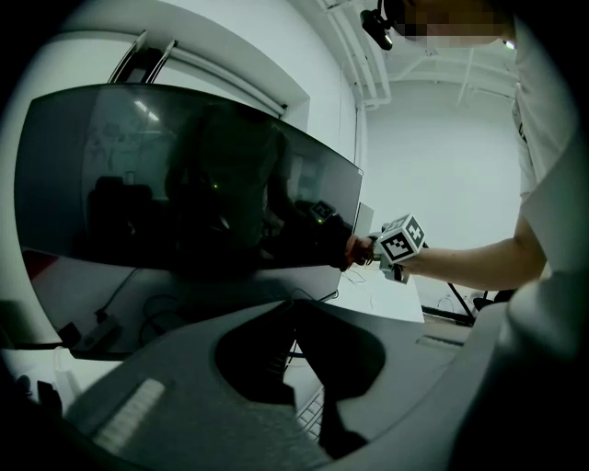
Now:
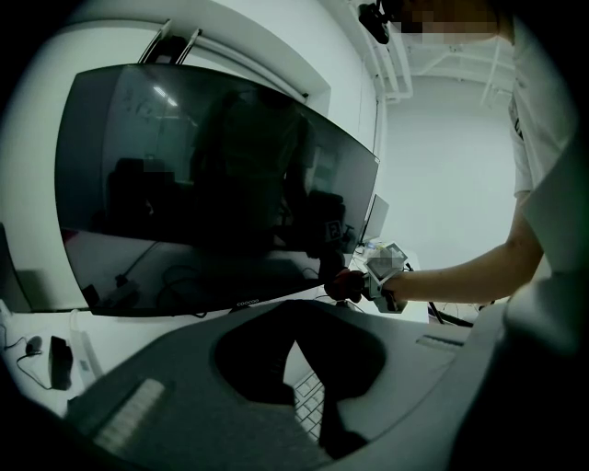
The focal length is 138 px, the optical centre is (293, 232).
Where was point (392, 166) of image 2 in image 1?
[374, 171]
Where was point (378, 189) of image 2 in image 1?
[362, 197]
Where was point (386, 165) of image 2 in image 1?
[368, 171]
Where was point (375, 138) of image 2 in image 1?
[355, 146]
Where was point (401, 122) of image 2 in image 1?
[381, 128]
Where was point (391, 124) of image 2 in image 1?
[371, 131]
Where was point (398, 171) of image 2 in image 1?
[381, 176]
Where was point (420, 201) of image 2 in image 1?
[403, 203]
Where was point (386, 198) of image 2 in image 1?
[370, 204]
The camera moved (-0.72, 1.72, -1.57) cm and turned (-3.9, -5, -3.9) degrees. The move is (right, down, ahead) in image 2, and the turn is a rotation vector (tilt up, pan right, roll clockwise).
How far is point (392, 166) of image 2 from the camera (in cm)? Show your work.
In image 1: (374, 171)
Lens distortion: too large to triangulate
Estimated depth ≈ 146.8 cm
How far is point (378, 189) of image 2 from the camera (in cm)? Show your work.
In image 1: (362, 197)
Lens distortion: too large to triangulate
Estimated depth ≈ 159.3 cm
